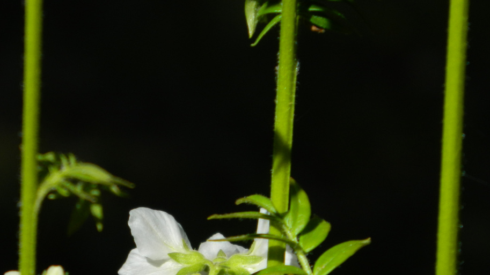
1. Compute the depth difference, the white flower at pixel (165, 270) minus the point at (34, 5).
About 6.2 cm
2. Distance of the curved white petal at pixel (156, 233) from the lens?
About 23.5 cm
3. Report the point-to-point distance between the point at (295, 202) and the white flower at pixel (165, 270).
About 3.7 cm
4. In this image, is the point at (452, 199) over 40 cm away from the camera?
Nope
